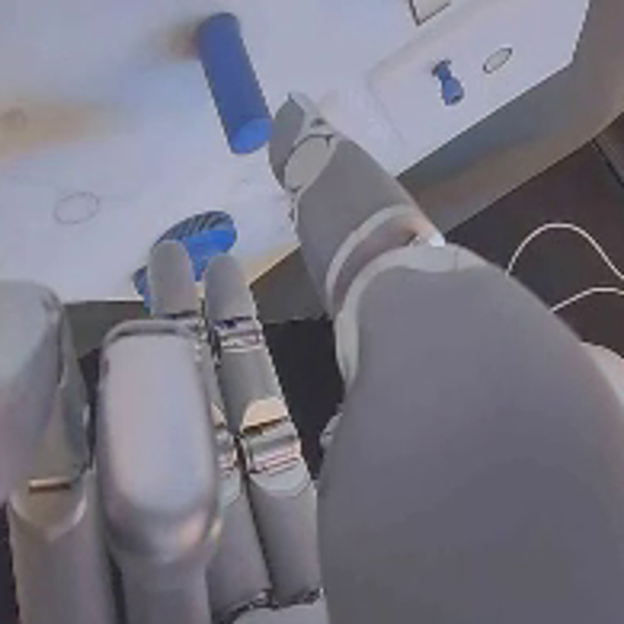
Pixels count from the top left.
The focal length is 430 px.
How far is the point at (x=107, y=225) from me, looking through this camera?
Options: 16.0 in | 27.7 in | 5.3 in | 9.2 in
9.2 in
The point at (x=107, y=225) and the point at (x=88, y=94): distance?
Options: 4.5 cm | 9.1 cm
9.1 cm
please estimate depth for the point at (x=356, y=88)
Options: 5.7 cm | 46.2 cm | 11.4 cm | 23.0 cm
23.0 cm
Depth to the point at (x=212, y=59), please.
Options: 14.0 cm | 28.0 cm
14.0 cm
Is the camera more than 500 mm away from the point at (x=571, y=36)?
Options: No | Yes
No
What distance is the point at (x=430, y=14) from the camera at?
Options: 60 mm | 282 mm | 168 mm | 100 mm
168 mm
